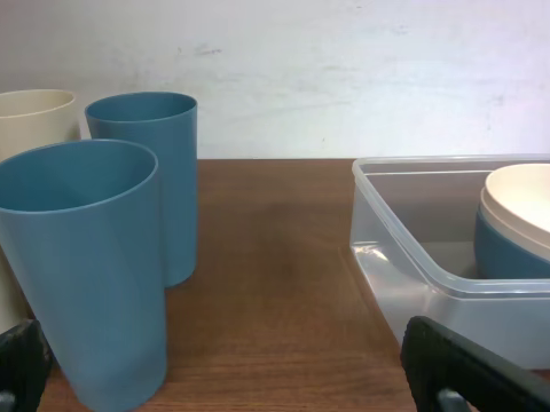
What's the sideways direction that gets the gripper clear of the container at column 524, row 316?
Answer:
Left
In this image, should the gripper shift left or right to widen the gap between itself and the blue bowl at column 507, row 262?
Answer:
Left
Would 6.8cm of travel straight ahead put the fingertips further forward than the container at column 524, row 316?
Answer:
No
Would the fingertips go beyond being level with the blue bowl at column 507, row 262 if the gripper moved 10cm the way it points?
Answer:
No
